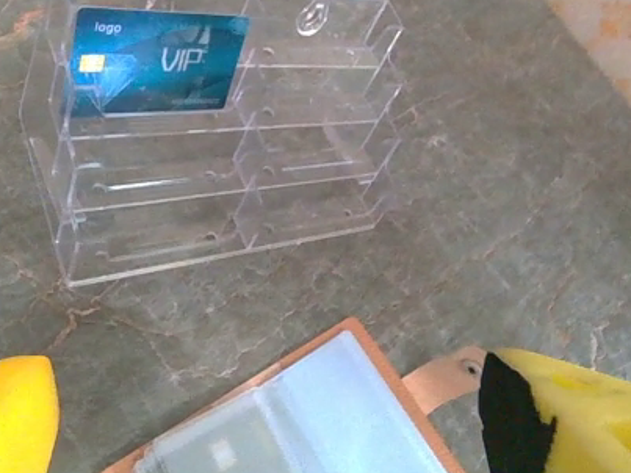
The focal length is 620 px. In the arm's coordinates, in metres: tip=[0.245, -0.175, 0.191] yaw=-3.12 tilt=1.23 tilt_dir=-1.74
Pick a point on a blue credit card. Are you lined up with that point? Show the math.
Blue credit card: pixel (137, 61)
Where the gripper would land if lowered straight down: below the image
Gap right in the image: about -0.012 m
Gap up in the image: about 0.181 m
Image right, in the arm's axes = (cos(yaw), sin(yaw)) = (cos(-3.12), sin(-3.12)) = (-1.000, -0.022)
Image up, in the arm's axes = (-sin(yaw), cos(yaw)) = (0.022, -1.000)
Move = gap right * image right + gap up * image up = -0.012 * (-1.000, -0.022) + 0.181 * (0.022, -1.000) = (0.016, -0.181) m
New position = tip + move = (0.245, -0.175) + (0.016, -0.181) = (0.261, -0.356) m
Length of the move = sqrt(0.016^2 + (-0.181)^2) = 0.182 m
Lined up (within 0.02 m)? 0.182 >= 0.02, so no
